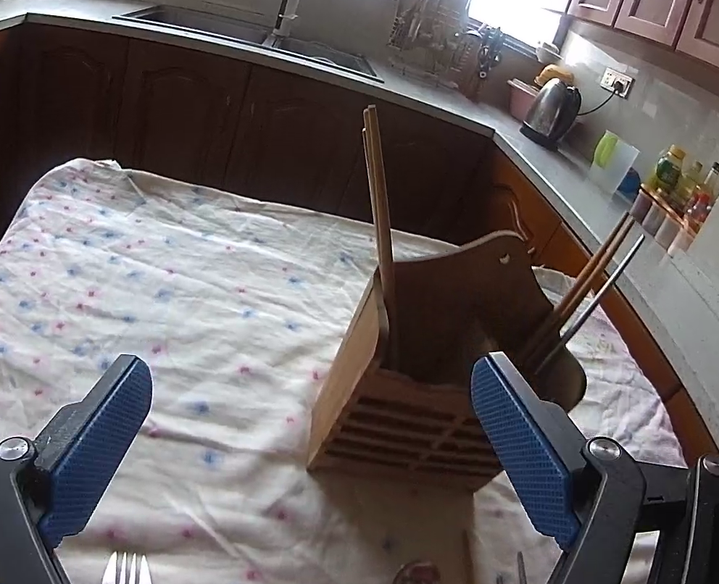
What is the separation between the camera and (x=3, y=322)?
26.9 centimetres

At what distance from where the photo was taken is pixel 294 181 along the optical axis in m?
1.202

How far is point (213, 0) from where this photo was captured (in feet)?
4.337

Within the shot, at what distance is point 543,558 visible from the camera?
0.295m

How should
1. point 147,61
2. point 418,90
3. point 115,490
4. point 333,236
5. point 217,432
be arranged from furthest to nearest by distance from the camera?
point 418,90
point 147,61
point 333,236
point 217,432
point 115,490

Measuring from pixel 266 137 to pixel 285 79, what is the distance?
0.547 ft

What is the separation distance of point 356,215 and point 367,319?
41.34 inches

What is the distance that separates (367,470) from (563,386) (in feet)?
0.472

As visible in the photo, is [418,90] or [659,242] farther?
[418,90]

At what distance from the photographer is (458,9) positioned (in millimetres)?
1320

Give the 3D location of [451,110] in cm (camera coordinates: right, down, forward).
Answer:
(26.6, -49.3, 115.3)

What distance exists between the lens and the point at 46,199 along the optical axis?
0.386 metres

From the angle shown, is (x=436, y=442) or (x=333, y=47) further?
(x=333, y=47)

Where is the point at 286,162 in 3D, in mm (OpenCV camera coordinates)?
(-195, -349, 1166)

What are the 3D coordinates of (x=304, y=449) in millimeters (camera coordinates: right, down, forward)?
(-37, 114, 308)

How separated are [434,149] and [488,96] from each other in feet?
2.159

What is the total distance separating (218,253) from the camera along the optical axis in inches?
17.00

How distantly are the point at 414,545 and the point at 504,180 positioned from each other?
3.334 feet

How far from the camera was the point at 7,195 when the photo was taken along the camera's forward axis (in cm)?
108.1

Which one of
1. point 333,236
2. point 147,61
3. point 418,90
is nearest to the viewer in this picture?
point 333,236

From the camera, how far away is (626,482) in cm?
6.9

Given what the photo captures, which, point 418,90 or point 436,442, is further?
point 418,90

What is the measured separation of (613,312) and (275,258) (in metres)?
0.590
